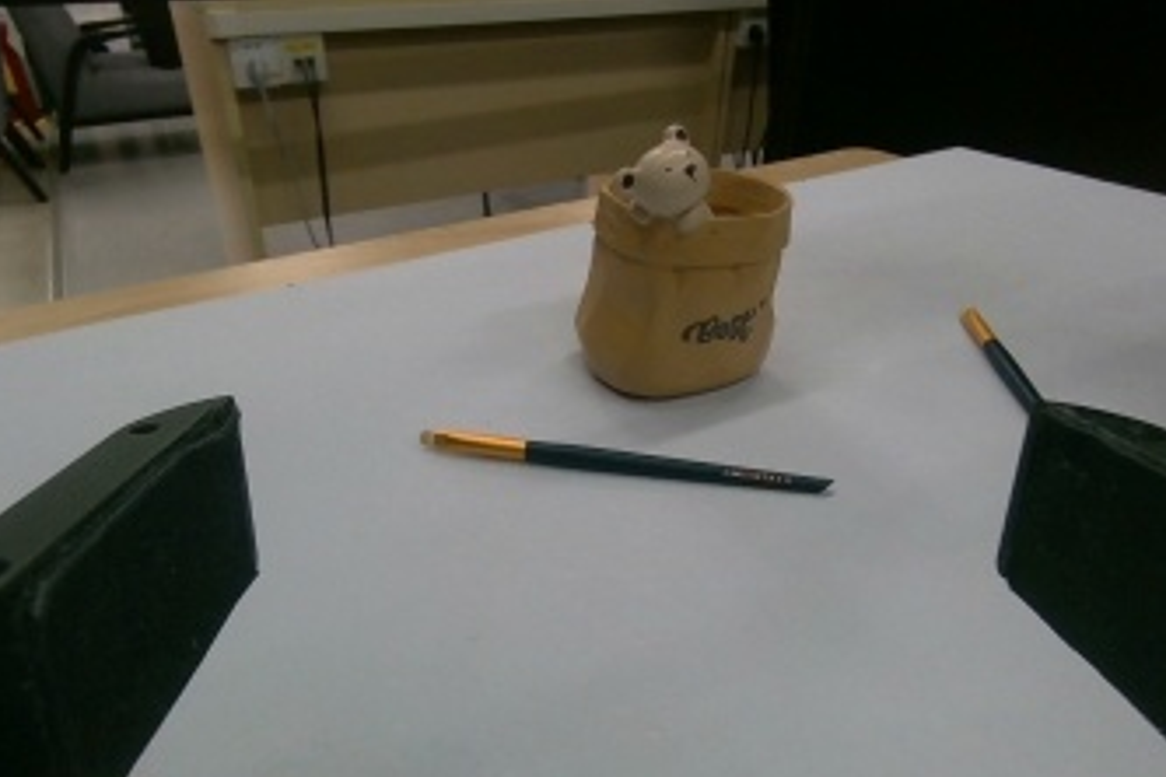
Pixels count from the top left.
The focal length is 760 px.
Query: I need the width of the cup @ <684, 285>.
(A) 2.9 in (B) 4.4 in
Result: A
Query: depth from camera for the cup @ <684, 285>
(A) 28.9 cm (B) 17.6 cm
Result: A
